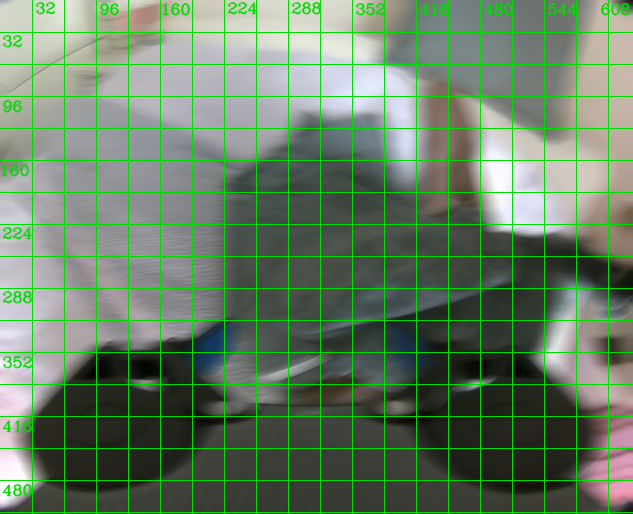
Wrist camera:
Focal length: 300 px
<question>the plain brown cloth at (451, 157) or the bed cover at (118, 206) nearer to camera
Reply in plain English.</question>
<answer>The plain brown cloth.</answer>
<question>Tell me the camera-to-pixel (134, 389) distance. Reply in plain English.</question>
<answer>Around 6.0 centimetres.</answer>
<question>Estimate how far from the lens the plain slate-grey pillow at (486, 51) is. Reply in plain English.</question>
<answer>I'd estimate 39.2 centimetres.</answer>
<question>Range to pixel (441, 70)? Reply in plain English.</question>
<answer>Roughly 46.2 centimetres.</answer>
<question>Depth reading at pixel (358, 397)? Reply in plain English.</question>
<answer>Looks like 23.7 centimetres.</answer>
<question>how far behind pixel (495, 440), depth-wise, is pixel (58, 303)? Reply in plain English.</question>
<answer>30.7 centimetres farther.</answer>
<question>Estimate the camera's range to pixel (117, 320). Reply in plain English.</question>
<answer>Approximately 35.3 centimetres.</answer>
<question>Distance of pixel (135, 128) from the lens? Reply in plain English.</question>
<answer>The camera is 45.9 centimetres from pixel (135, 128).</answer>
